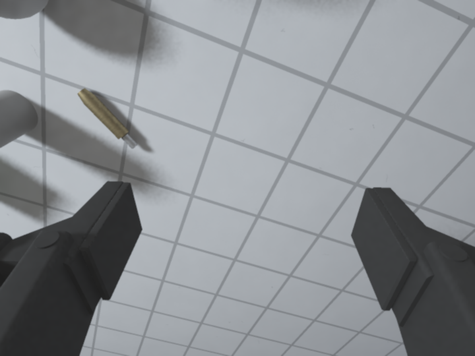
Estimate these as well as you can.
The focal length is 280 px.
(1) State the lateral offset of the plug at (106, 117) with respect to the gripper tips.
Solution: left: 9.4 centimeters
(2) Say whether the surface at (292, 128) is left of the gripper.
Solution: no
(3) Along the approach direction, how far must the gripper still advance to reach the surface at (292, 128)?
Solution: approximately 11.5 centimeters
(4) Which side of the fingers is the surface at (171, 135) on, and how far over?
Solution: left: 5.5 centimeters
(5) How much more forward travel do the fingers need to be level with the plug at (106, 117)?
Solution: approximately 10.7 centimeters
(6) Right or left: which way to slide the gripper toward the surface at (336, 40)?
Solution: right
